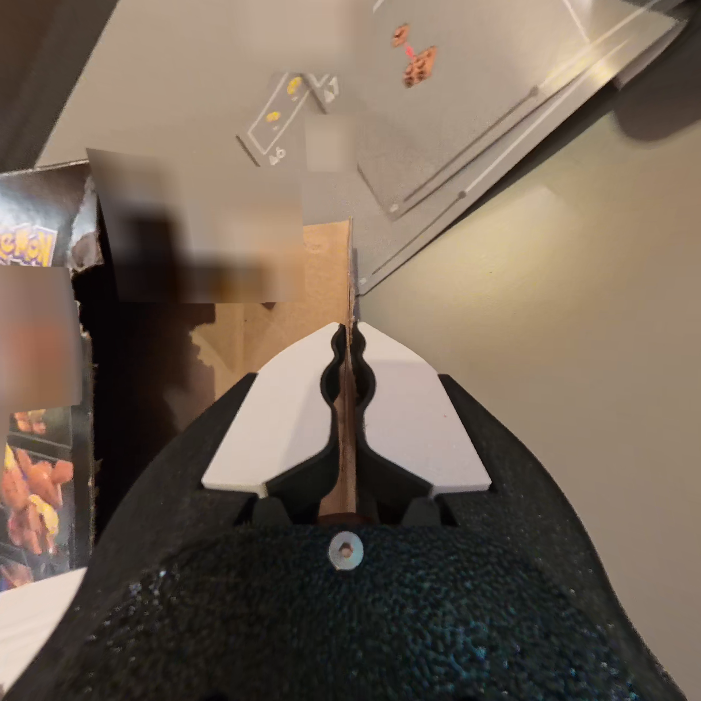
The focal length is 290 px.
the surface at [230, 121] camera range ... 7.1 inches
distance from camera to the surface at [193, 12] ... 7.2 inches
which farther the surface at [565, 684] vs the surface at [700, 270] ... the surface at [700, 270]
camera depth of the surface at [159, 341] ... 7.7 inches
